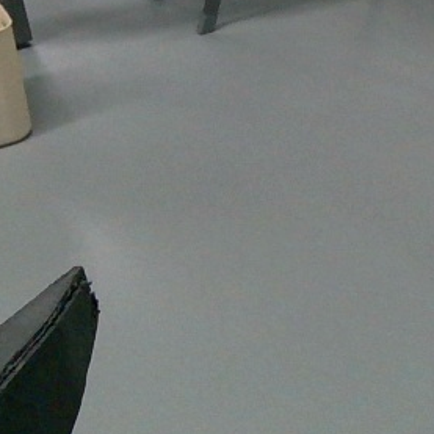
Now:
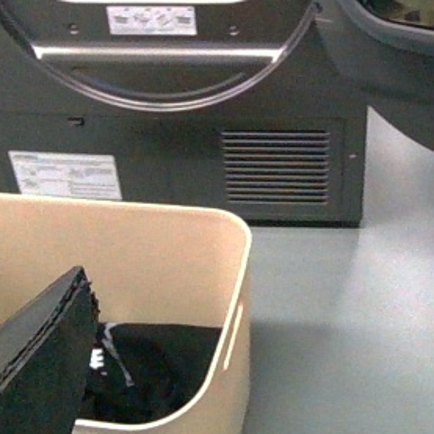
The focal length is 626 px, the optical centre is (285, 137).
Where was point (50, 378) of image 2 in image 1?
on the gripper
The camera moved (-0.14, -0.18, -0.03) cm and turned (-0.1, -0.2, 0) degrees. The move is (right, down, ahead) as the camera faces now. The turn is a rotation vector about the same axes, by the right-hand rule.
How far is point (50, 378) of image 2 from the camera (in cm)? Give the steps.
Match in image 1: it moves with the camera, so can't triangulate
Depth by eye: about 8.3 cm
